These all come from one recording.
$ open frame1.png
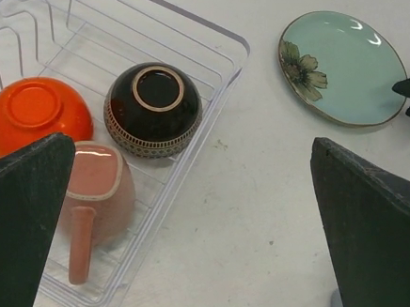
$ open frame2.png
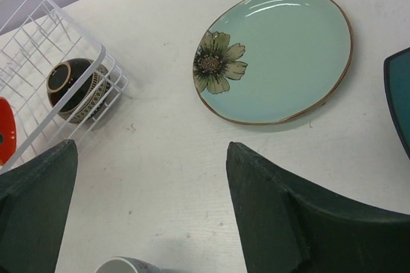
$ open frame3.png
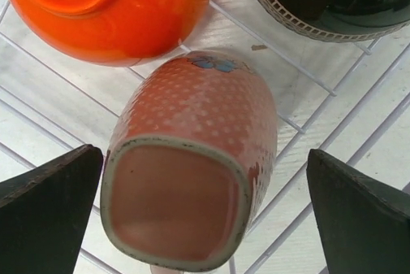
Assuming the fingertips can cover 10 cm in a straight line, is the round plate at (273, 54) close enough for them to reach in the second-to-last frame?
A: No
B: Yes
A
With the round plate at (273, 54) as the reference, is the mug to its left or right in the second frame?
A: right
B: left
B
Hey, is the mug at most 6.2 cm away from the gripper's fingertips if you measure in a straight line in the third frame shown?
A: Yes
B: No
A
